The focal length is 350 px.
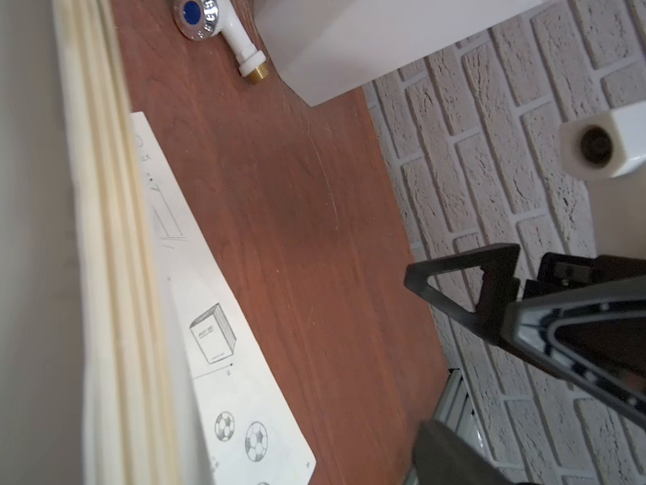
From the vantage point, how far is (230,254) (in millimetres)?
254

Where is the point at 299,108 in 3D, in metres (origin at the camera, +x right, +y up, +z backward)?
(-0.030, 0.147, -0.404)

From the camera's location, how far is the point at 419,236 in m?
0.67

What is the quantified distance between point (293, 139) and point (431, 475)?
12.93 inches

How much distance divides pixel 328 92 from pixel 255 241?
22.0 cm

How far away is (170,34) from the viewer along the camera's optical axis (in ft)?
0.82

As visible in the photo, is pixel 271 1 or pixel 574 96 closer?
pixel 271 1

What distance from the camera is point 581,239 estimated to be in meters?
0.58

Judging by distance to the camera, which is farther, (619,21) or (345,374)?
(619,21)

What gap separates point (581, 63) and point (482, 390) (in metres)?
0.49

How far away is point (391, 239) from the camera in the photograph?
55.8 cm

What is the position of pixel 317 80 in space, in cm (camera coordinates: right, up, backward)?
(-1.0, 17.2, -39.4)

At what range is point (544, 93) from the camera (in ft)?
1.85

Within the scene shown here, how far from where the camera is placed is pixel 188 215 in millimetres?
223

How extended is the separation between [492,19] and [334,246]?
247 mm

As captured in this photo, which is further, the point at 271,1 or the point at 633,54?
the point at 633,54

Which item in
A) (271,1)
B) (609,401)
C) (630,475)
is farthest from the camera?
(630,475)

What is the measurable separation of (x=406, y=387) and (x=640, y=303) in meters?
0.34

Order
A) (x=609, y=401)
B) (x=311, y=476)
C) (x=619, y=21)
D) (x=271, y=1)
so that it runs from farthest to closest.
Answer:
1. (x=619, y=21)
2. (x=271, y=1)
3. (x=311, y=476)
4. (x=609, y=401)

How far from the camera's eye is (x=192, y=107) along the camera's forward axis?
0.834 feet

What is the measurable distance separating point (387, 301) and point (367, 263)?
60 millimetres

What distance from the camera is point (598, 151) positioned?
21.2 centimetres

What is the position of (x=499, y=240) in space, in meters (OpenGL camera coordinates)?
(0.270, 0.004, -0.618)
